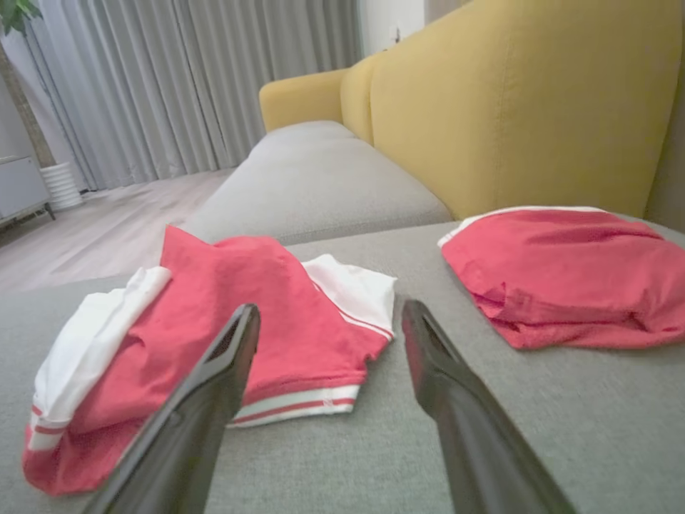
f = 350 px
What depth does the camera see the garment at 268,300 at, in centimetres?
25.2 centimetres.

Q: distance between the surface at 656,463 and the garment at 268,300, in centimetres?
Somewhere around 23.6 centimetres.

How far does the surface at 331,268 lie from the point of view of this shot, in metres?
Around 0.305 metres.

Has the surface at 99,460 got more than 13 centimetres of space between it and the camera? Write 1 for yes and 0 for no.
1

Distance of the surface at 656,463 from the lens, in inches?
Approximately 6.5 inches.

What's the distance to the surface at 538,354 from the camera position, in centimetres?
23.0 centimetres or so.

